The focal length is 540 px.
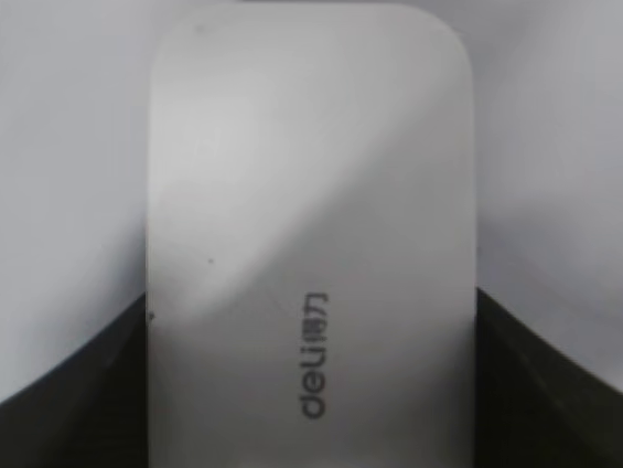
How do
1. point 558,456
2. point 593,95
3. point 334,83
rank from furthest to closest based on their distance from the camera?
point 593,95 → point 334,83 → point 558,456

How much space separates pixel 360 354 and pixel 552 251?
0.072m

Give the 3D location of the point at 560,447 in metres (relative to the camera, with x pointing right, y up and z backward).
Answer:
(0.032, -0.028, -0.072)

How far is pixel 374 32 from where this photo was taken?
0.099 metres

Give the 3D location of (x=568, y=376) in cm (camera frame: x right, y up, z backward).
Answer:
(3.9, -2.2, -8.3)

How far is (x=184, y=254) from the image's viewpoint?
3.95 inches

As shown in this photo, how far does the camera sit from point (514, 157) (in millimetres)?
140

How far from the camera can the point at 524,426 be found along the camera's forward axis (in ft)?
0.275

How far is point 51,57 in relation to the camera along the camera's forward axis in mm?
133

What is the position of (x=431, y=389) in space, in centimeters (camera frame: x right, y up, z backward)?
(2.2, -2.8, -10.1)

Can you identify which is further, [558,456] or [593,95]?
[593,95]

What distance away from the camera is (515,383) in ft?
0.285

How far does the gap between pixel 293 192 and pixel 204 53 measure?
31mm

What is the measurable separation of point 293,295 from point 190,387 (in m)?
0.025

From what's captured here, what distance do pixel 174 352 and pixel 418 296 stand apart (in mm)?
46

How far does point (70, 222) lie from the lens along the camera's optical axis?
0.137 metres

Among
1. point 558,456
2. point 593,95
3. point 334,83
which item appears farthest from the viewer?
point 593,95

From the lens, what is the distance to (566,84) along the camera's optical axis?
0.139 m

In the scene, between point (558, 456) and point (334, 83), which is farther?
point (334, 83)

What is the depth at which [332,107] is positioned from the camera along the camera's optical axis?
0.099 m

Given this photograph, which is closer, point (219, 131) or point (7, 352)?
point (219, 131)

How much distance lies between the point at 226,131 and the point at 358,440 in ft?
0.202
